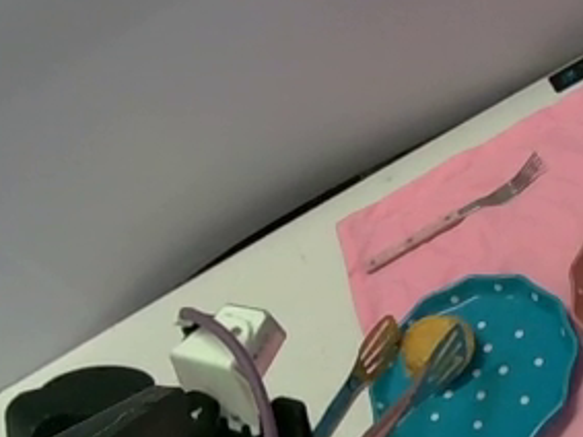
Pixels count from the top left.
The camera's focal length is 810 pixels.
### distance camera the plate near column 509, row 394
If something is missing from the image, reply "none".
65.3 centimetres, roughly.

